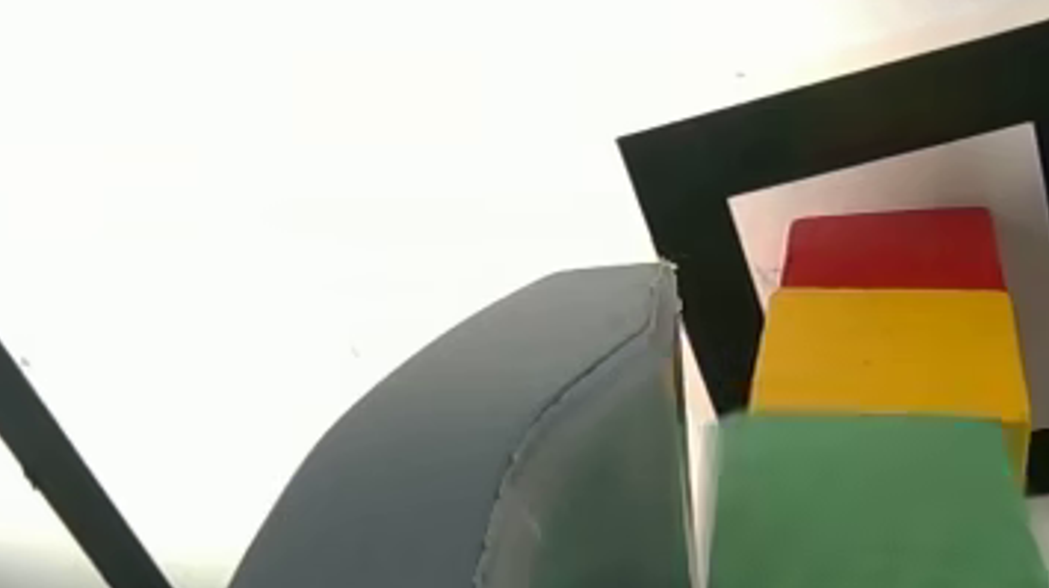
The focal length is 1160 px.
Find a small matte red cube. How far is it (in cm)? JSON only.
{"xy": [917, 246], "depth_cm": 21.8}
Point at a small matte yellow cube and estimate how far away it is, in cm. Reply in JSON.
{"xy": [843, 350], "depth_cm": 18.9}
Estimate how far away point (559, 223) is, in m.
0.246
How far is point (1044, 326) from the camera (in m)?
0.241
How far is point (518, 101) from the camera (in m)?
0.234
